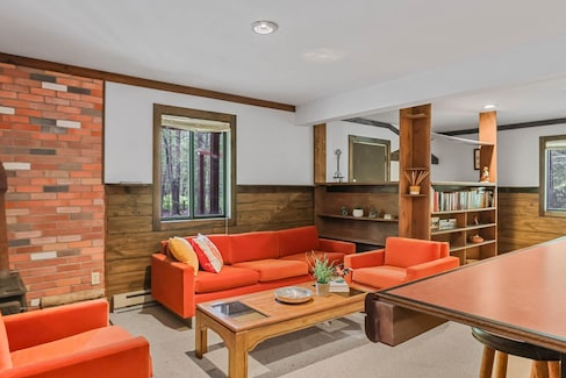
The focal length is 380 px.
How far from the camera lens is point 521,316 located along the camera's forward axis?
0.64 metres

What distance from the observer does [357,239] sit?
5285 millimetres

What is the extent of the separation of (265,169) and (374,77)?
1.90m

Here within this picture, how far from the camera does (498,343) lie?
1.37m

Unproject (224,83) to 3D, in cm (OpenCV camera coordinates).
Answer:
(-66, -120, 434)

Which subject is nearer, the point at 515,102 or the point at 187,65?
the point at 187,65

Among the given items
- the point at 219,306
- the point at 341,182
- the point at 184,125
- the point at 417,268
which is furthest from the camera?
the point at 341,182

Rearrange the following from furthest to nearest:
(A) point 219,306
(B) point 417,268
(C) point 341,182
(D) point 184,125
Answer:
(C) point 341,182 → (D) point 184,125 → (B) point 417,268 → (A) point 219,306

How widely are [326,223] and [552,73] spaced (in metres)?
3.39

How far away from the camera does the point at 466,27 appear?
2820 mm

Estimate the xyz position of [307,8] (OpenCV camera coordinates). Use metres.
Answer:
(0.16, -1.19, 2.52)

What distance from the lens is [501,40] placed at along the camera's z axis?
307cm

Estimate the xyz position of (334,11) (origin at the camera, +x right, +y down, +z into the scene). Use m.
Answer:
(0.34, -1.18, 2.55)

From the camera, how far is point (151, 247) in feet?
13.9

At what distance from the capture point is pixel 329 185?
18.9 feet

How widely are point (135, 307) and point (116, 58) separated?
2545mm

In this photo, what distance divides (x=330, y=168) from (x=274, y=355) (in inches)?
140

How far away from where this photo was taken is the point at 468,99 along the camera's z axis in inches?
195

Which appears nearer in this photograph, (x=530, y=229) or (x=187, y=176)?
(x=187, y=176)

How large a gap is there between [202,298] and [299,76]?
2.45 m

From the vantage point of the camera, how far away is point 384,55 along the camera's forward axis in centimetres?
340

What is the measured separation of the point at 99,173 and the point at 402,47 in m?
3.12

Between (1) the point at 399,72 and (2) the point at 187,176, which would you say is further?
(2) the point at 187,176
